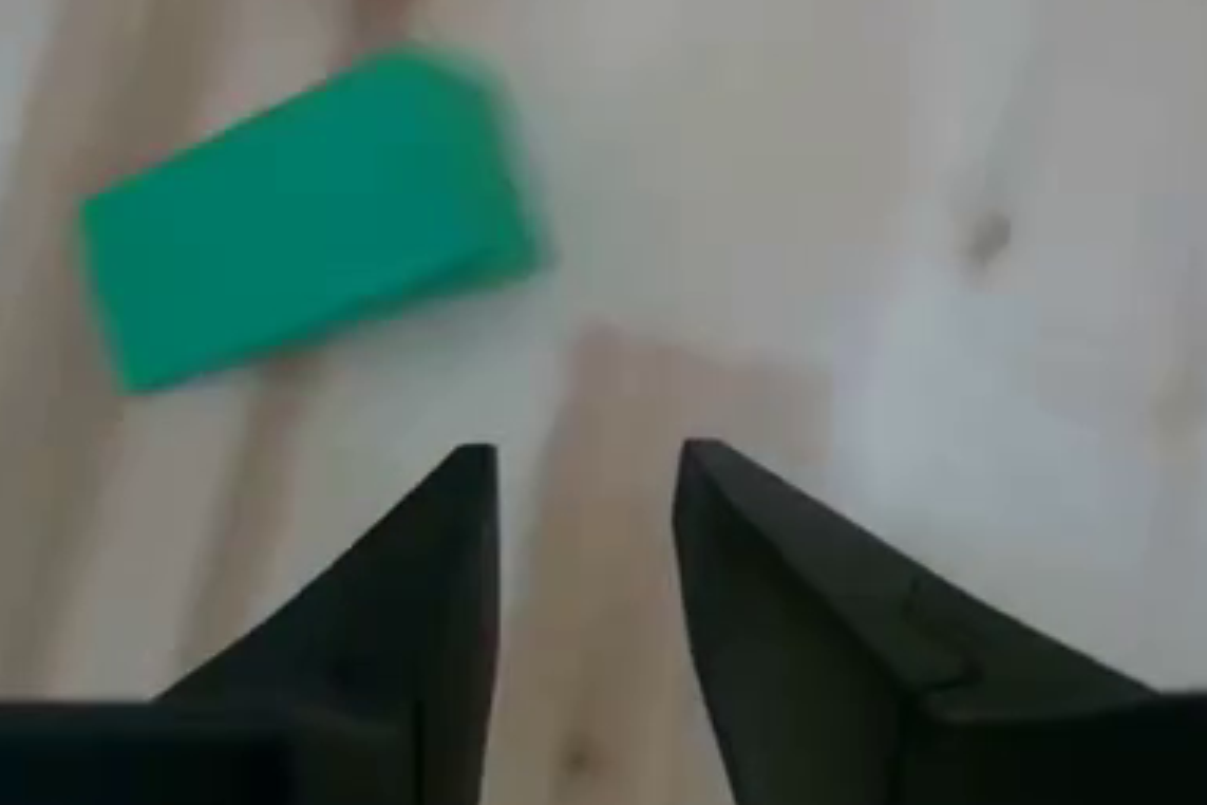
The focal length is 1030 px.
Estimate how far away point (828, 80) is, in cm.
14.8
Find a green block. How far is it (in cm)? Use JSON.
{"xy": [334, 213], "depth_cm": 13.0}
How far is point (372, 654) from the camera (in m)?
0.06
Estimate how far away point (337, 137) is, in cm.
13.0
